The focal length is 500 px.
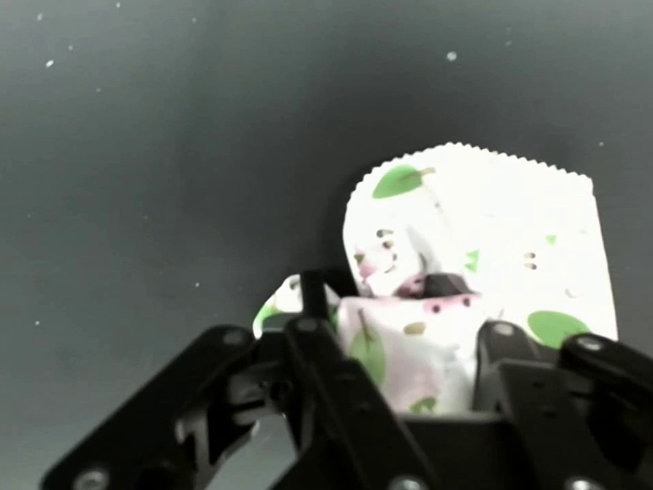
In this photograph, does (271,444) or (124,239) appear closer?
(124,239)

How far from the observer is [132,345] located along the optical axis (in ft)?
0.614

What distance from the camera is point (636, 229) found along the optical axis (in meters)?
0.174

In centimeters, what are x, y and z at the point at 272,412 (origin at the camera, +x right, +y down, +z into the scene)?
(-1.3, 4.1, 12.2)

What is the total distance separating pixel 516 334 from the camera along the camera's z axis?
128 mm

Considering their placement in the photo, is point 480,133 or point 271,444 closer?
point 480,133

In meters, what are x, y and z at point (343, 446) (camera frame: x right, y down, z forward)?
(0.003, 0.032, 0.079)

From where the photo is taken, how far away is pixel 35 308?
180mm

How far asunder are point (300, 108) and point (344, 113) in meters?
0.014

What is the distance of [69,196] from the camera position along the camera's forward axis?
16.4 cm

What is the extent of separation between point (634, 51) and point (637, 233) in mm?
58

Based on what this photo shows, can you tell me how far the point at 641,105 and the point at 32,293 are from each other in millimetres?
213

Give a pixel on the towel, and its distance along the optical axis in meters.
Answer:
[534, 211], 0.156 meters

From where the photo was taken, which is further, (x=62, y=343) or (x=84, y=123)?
(x=62, y=343)

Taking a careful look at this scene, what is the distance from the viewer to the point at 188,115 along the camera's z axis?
155mm

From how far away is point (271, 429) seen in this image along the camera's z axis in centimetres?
20.3

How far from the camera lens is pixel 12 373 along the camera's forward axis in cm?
19.1
